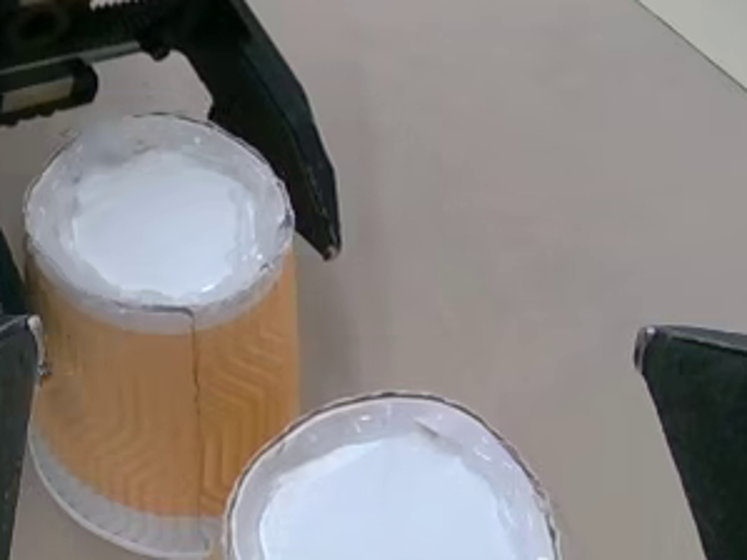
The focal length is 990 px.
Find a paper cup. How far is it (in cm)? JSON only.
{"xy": [158, 218], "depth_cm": 19.1}
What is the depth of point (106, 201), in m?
0.191
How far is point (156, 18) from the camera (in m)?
0.247
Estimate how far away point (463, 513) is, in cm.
15.6
